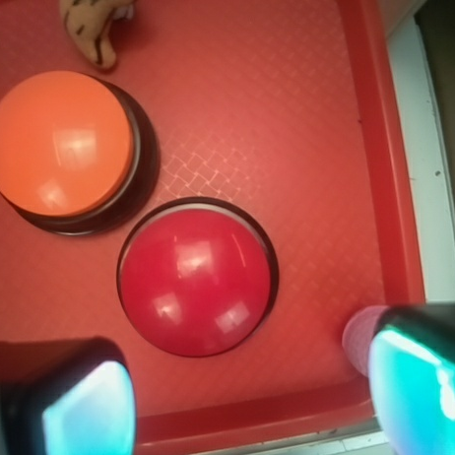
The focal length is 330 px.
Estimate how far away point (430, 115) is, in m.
0.21
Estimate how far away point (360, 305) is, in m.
0.20
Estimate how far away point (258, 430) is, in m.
0.18
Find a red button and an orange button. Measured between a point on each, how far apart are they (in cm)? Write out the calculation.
Red button: at (196, 279), depth ≈ 15.4 cm
Orange button: at (58, 144), depth ≈ 15.3 cm
Gap in the image plane ≈ 9.4 cm
Depth gap = 15.4 - 15.3 = 0.1 cm
Distance = sqrt(gap in the image plane^2 + depth gap^2) = sqrt(9.4^2 + 0.1^2) = 9.4 cm
